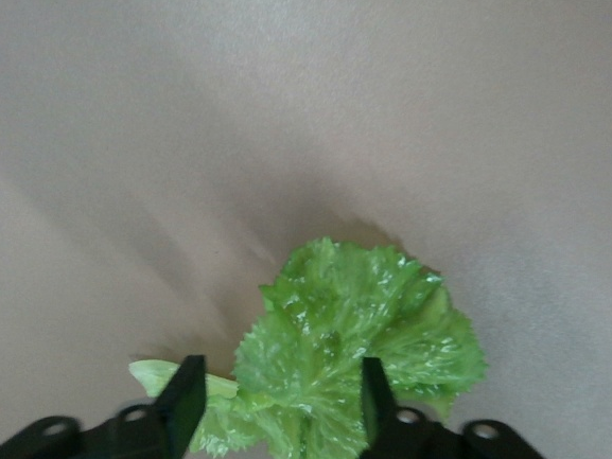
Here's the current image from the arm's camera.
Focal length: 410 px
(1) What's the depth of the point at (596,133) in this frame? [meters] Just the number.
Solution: 0.168
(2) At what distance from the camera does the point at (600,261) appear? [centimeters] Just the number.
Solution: 18.0
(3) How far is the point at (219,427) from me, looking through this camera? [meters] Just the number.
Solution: 0.213
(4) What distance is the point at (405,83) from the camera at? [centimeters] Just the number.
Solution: 17.1
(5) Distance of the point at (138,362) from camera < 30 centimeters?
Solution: Yes
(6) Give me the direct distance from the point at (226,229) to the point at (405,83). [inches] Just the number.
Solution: 4.0
